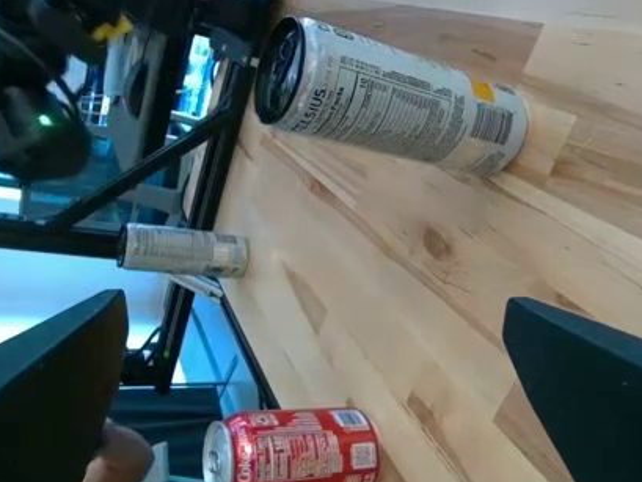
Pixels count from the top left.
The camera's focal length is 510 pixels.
Q1. What forward advance puts the fingertips level with the grey can at pixel (349, 91)?
A1. 161 millimetres.

Q2. Is the grey can at pixel (349, 91) to the gripper's left or to its right?
A2. I'm going with right.

Q3. Straight-line distance, gripper fingertips to the red can at pixel (289, 457)?
A3. 276 millimetres from the fingertips.

